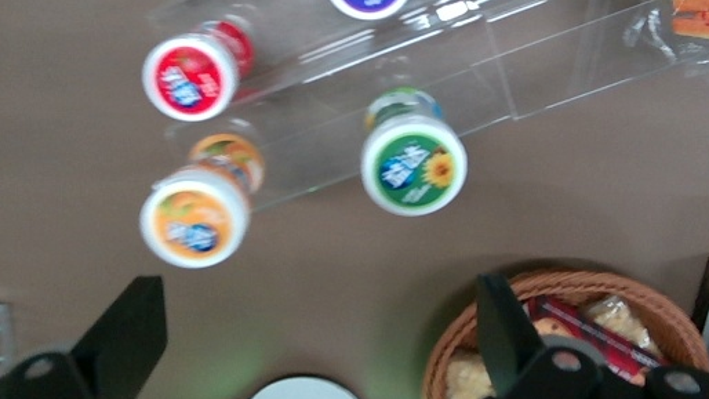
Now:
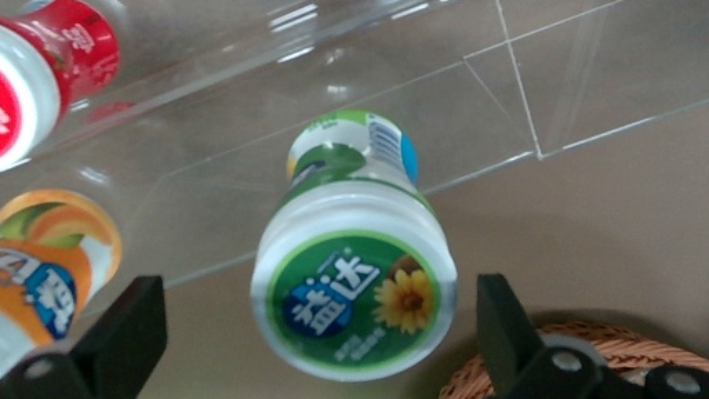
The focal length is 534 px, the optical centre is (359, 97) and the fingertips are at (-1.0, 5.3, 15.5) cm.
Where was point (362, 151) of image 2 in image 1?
[412, 104]
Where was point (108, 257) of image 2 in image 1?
[260, 174]
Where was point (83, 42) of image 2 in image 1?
[239, 47]
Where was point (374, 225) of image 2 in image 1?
[424, 130]
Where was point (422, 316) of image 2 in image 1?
[446, 179]
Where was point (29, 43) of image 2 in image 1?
[225, 46]
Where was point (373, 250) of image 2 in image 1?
[424, 142]
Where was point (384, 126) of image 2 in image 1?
[423, 96]
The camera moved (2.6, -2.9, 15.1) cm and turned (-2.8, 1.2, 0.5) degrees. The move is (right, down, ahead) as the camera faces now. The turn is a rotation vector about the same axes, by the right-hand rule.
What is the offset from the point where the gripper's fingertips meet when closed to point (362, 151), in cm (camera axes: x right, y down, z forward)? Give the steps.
In image 1: (412, 104)
Lens distortion: small
Without the rotation = (412, 104) rotated by (2.8, -1.2, -0.5) degrees = (401, 77)
Parallax in y = 77 - 151 = -74 px
Pixels from centre = 77 - 97 = -20 px
Depth = (focal length * move down - pixels from centre * move ahead) / parallax = (534 * (-2.9) - (-20) * 15.1) / (-74) = (-1548.6 - (-302)) / (-74) = -1246.6 / (-74) = 16.8 cm
Right of the camera = (x - centre x) * depth / focal length = (362 - 359) * 16.8 / 534 = 0.1 cm
Down from the camera = (y - centre y) * depth / focal length = (151 - 97) * 16.8 / 534 = 1.7 cm
Offset = (right, down, depth) - fingertips = (0.1, 1.7, 16.8) - (-1.0, 5.3, 15.5) = (1.1, -3.6, 1.3) cm
Between the fingers? no
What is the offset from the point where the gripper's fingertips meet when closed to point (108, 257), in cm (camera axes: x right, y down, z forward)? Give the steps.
In image 1: (260, 174)
Lens distortion: small
Without the rotation = (260, 174) rotated by (2.8, -1.2, -0.5) degrees = (250, 149)
Parallax in x = 250 - 108 = 142 px
Pixels from centre = 250 - 359 = -109 px
Depth = (focal length * move right - pixels from centre * move ahead) / parallax = (534 * 2.6 - (-109) * 15.1) / 142 = (1388.4 - (-1645.9)) / 142 = 3034.3 / 142 = 21.4 cm
Right of the camera ~ -10.2 cm
Down from the camera ~ 6.5 cm
Offset = (right, down, depth) - fingertips = (-10.2, 6.5, 21.4) - (-1.0, 5.3, 15.5) = (-9.2, 1.2, 5.9) cm
Between the fingers? no
